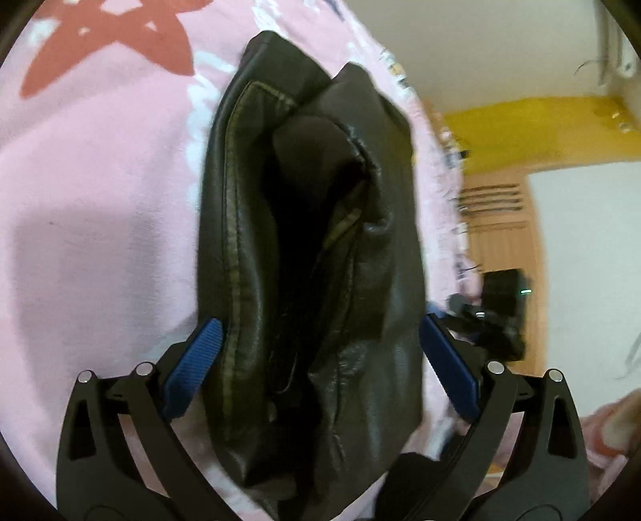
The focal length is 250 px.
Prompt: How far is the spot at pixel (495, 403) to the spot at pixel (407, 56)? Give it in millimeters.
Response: Approx. 1648 mm

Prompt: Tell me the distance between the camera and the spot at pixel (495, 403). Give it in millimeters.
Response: Approx. 46 mm

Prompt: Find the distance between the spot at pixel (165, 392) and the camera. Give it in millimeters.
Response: Approx. 56 mm

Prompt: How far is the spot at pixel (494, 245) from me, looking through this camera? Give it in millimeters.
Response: Approx. 1088 mm

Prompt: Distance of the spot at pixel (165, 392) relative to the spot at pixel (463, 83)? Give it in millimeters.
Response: Approx. 1902 mm

